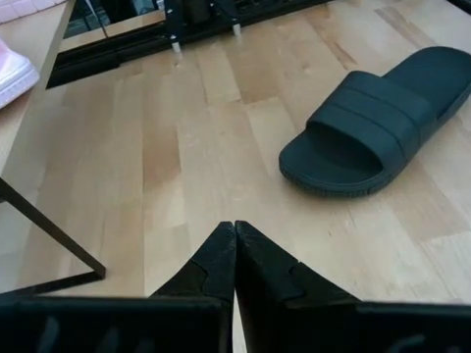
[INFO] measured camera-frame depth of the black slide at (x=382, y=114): 0.28 meters
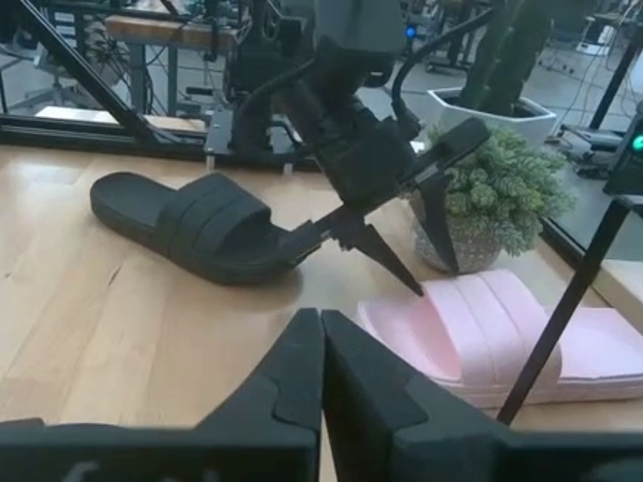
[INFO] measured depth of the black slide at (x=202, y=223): 0.43 meters
